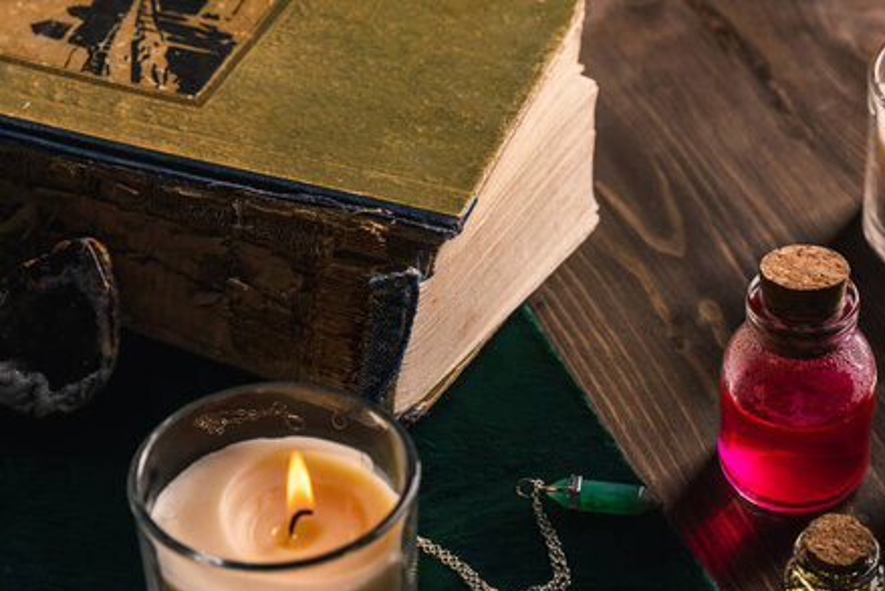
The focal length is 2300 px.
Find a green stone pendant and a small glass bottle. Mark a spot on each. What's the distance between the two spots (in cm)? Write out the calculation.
Green stone pendant: at (599, 497), depth ≈ 66.3 cm
Small glass bottle: at (797, 386), depth ≈ 66.2 cm
Difference across the image ≈ 6.5 cm
Depth difference = 66.3 − 66.2 = 0.1 cm
Straight-line distance = √(difference across the image² + depth difference²) = √(6.5² + 0.1²) = 6.5 cm
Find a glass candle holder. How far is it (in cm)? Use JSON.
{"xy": [281, 557], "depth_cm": 59.8}
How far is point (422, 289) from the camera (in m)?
0.662
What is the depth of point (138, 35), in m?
0.719
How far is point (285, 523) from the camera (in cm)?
60.3
